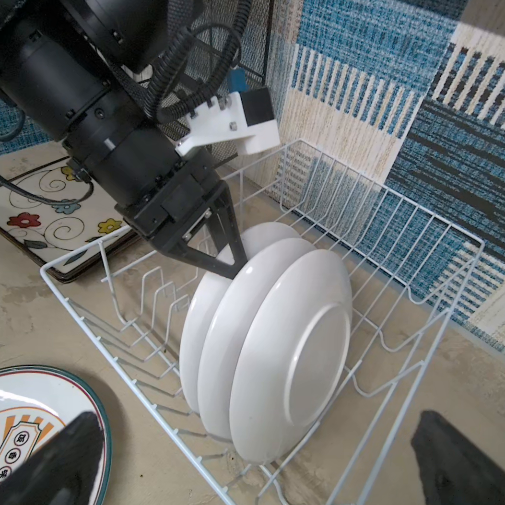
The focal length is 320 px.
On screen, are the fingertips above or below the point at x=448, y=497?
In the image, the fingertips are above the point at x=448, y=497.
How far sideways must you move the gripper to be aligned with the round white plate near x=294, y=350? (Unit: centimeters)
Lining my fingers up with the round white plate near x=294, y=350 takes a sideways move of 3.1 cm right.
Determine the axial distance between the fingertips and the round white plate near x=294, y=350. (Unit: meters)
The gripper's remaining advance to be level with the round white plate near x=294, y=350 is 0.141 m.
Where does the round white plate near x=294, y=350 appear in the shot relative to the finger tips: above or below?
In the shot, the round white plate near x=294, y=350 is above the finger tips.
